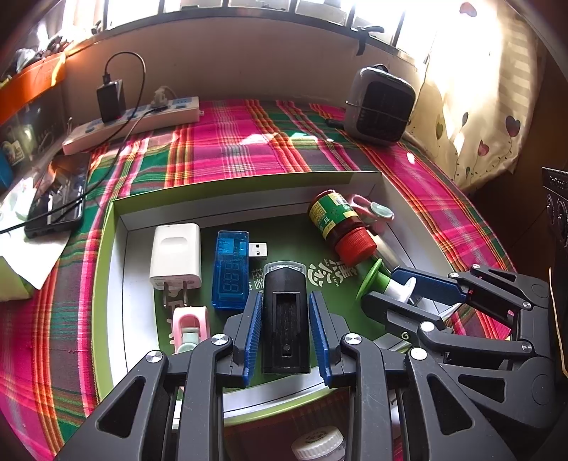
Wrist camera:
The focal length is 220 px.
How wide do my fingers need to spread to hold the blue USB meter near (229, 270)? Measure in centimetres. ~2.1 cm
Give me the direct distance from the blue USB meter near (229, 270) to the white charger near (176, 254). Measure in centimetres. ~3.5 cm
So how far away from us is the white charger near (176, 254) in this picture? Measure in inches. ~4.8 in
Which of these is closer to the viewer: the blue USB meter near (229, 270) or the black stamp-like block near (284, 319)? The black stamp-like block
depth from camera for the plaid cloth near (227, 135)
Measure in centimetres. ~26.7 cm
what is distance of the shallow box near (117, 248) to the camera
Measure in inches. ~4.9 in
